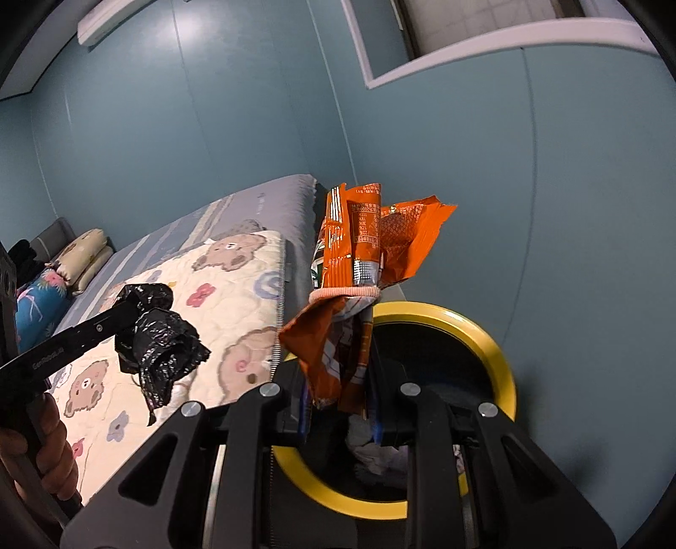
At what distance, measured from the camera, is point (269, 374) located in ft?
1.131

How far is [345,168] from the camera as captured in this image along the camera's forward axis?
5.238ft

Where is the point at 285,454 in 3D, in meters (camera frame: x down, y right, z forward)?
(0.183, -0.054, 0.214)

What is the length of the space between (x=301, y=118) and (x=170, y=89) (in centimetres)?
93.8

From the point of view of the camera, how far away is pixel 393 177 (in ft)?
2.574

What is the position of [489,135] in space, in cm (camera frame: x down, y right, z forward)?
(-18.0, 19.5, 25.9)

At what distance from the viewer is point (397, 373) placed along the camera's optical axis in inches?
3.45

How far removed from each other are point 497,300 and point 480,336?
0.135 m

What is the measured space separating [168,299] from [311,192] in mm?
1294

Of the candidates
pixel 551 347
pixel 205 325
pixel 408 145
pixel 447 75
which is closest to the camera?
pixel 551 347

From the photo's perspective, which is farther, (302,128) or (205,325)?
(302,128)

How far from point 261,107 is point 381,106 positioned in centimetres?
103.6

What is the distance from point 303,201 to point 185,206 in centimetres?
103.9

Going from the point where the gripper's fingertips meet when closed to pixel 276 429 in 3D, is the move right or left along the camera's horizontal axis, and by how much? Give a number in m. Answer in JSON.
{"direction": "left", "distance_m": 0.020}

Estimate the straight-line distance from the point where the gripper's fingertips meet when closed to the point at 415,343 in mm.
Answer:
243

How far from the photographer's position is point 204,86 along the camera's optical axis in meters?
1.142

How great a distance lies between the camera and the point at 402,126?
0.553 meters

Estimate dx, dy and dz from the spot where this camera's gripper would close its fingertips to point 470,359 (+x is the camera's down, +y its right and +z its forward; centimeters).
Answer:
(6.8, 16.0, 14.8)

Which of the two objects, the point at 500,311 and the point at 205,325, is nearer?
the point at 500,311

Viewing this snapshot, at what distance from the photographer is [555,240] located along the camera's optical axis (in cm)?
20.4

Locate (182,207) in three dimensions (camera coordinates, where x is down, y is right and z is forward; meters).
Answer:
(-0.476, -1.115, 1.570)

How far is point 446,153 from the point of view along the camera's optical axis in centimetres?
39.3

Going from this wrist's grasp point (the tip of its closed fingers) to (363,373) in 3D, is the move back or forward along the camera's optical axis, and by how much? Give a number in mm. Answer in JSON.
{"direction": "back", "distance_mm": 41}

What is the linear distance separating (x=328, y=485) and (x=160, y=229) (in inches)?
76.81

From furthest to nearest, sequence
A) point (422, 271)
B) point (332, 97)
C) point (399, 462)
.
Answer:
point (332, 97) > point (422, 271) > point (399, 462)

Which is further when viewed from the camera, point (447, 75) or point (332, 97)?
point (332, 97)

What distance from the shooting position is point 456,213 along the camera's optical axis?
436 mm
